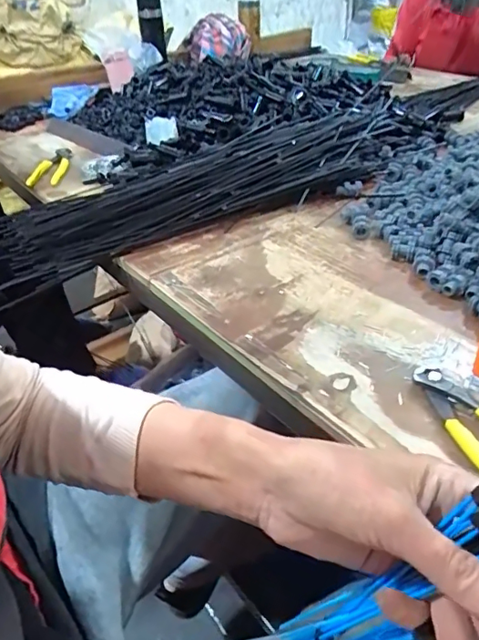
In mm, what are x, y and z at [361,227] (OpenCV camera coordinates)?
(160, -121, 667)

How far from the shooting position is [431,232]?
0.616m

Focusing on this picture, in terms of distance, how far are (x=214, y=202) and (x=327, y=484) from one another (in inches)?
21.09

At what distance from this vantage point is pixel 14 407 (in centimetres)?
35.0

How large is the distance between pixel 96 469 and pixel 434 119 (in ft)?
3.165

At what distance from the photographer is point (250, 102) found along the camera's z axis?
0.955m

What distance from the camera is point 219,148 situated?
0.864 meters

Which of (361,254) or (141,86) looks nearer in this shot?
(361,254)

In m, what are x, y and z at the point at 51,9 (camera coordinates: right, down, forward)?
(-0.700, -1.154, 1.896)

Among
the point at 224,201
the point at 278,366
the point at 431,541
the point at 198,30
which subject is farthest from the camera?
the point at 198,30

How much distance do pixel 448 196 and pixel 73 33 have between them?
5.907ft

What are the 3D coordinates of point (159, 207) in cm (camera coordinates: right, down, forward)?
(-11.1, -15.7, 71.2)

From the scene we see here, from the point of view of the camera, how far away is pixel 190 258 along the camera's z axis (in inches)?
25.56

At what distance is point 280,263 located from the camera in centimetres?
63.0

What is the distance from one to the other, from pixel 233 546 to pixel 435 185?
2.061ft

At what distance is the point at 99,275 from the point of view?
1659 mm

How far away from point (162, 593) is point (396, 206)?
689 millimetres

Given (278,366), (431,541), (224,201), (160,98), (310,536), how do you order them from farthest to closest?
1. (160,98)
2. (224,201)
3. (278,366)
4. (310,536)
5. (431,541)

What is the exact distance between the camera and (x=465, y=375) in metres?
0.453

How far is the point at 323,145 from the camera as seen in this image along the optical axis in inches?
30.14

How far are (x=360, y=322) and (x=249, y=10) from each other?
3.836 ft

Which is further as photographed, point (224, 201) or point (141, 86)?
point (141, 86)

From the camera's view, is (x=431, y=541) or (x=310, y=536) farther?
(x=310, y=536)
